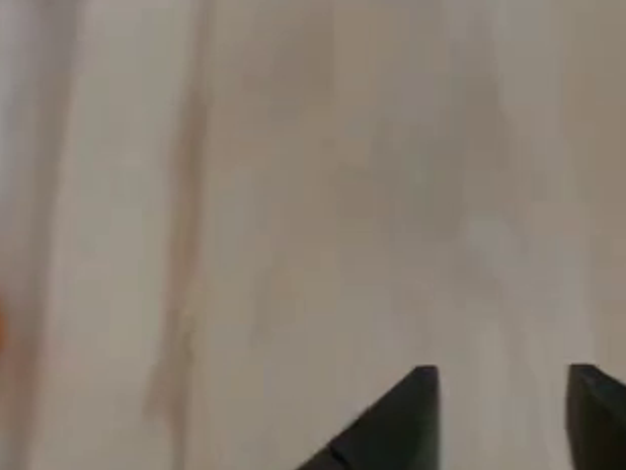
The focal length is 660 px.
- Looking at this photo, what's the depth of point (325,100) (cm)?
- 25.4 centimetres
- Estimate the real-world distance between point (157,229) and point (507,406). [cm]
- 13.6 centimetres
- Distance of point (331,266) relative to point (361,341) (cm)?
- 2.9 centimetres
